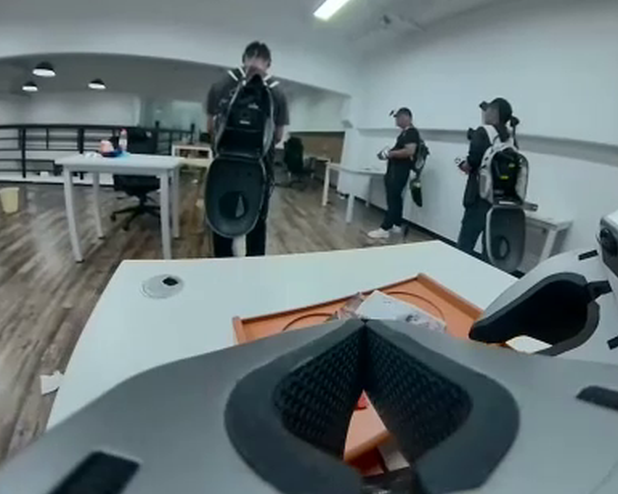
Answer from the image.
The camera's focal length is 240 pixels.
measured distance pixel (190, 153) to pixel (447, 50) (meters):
4.89
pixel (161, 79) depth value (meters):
3.75
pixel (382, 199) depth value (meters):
3.88
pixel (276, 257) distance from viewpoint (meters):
0.50
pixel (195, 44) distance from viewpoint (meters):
3.00
